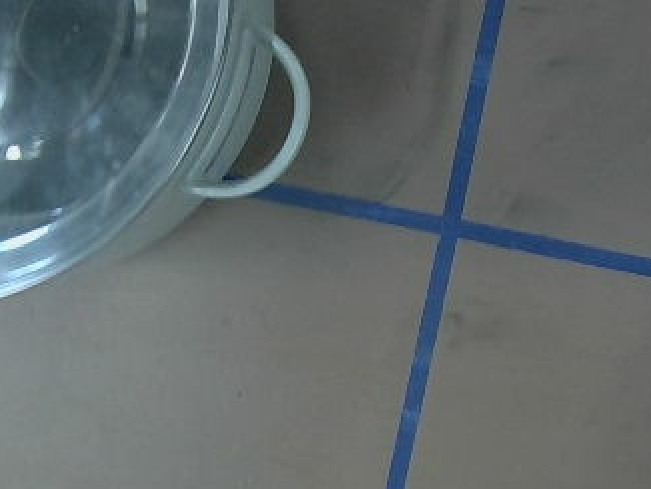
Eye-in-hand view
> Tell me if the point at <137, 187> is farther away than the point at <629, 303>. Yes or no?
No.
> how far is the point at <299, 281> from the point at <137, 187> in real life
The point at <137, 187> and the point at <299, 281> sit about 149 mm from each other.
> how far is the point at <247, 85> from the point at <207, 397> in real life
From the point at <207, 397> to the point at <247, 85> it is 189 mm.
